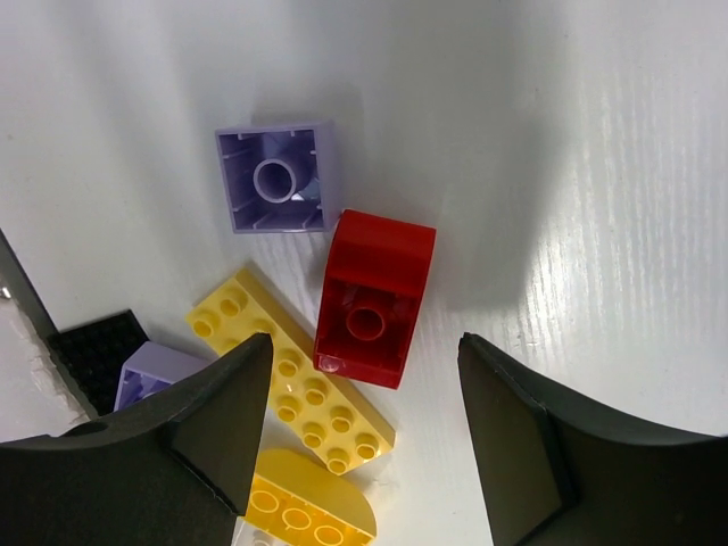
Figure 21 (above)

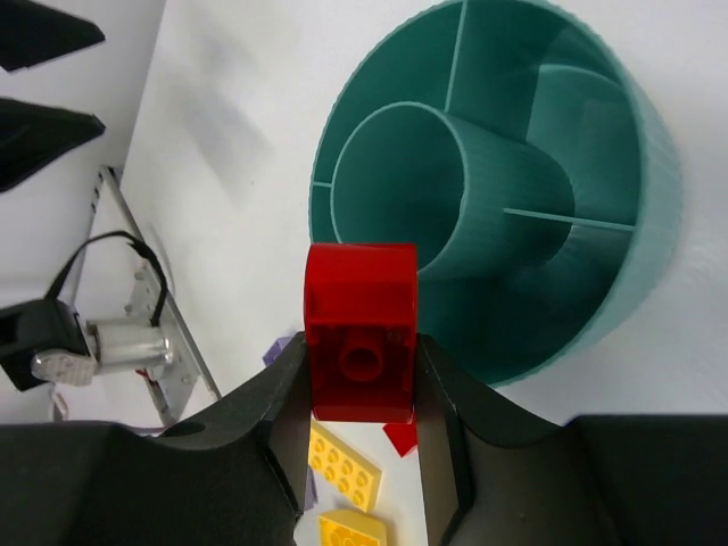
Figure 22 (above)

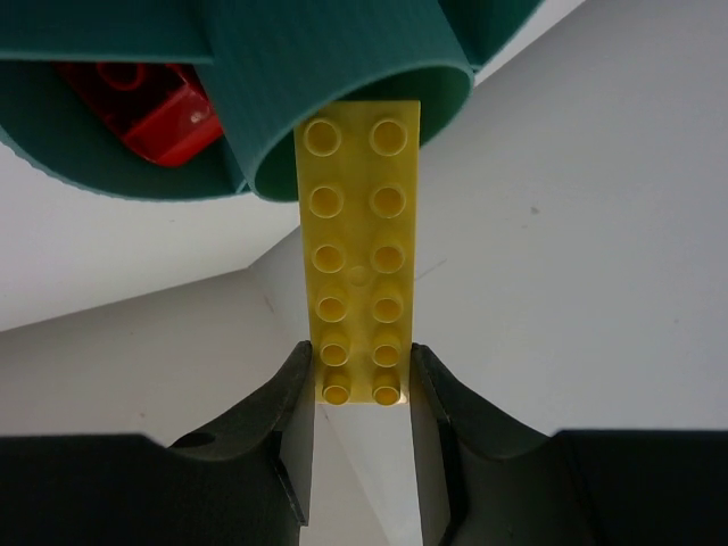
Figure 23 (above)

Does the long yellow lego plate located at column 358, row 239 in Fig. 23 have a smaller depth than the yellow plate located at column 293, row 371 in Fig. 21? yep
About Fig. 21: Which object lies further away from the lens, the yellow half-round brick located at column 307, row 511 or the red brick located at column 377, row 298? yellow half-round brick
